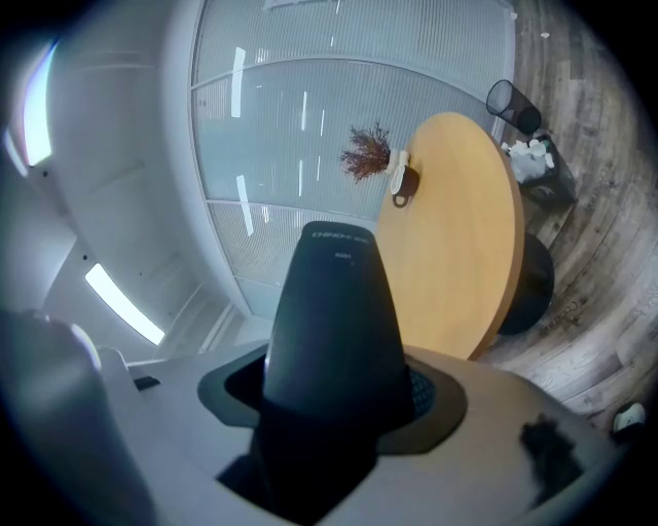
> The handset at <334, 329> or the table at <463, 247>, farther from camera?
The table.
